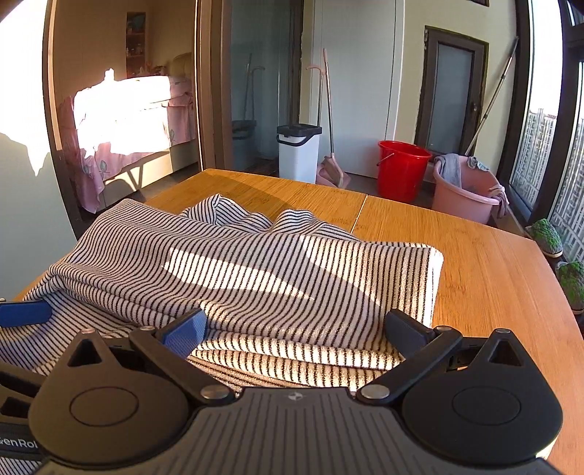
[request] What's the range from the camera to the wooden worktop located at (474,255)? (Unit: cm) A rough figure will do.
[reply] 25 cm
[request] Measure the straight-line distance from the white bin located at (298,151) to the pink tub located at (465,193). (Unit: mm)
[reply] 883 mm
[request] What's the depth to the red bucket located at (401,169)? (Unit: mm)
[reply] 1442 mm
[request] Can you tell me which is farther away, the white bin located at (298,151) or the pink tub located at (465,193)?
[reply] The white bin
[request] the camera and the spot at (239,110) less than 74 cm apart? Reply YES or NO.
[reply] NO
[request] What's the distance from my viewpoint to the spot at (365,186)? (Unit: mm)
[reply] 1744 mm
